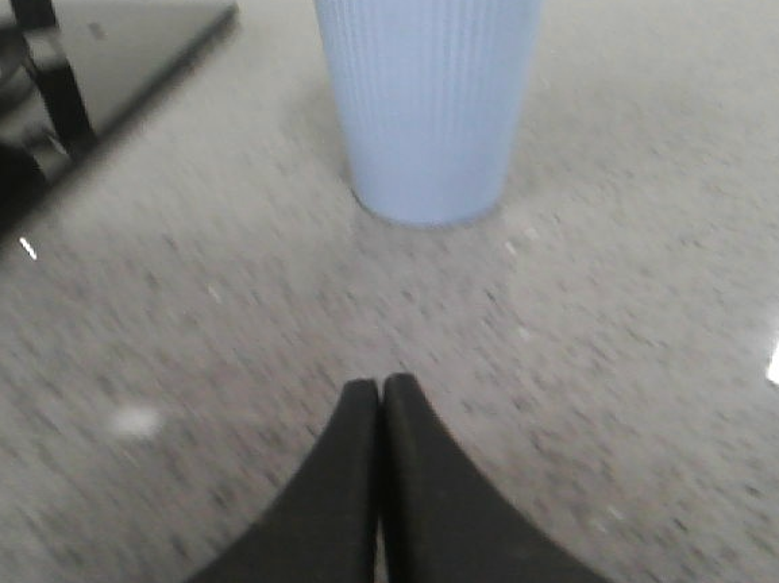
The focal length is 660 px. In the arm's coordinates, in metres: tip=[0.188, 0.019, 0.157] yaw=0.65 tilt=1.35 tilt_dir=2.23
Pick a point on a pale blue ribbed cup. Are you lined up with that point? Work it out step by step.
Pale blue ribbed cup: at (427, 19)
Where the gripper would land if lowered straight down: (400, 556)
Offset right in the picture ≈ 0.016 m
Offset up in the picture ≈ 0.104 m
Picture right, in the arm's axes = (cos(yaw), sin(yaw)) = (cos(0.65), sin(0.65)) = (0.796, 0.605)
Picture up, in the arm's axes = (-sin(yaw), cos(yaw)) = (-0.605, 0.796)
Move = offset right × picture right + offset up × picture up = 0.016 × (0.796, 0.605) + 0.104 × (-0.605, 0.796) = (-0.050, 0.092) m
Goal = tip + move = (0.188, 0.019) + (-0.050, 0.092) = (0.138, 0.111) m
Length of the move = √((-0.050)² + 0.092²) = 0.105 m
Lined up (within 0.02 m)? 0.105 ≥ 0.02, so no
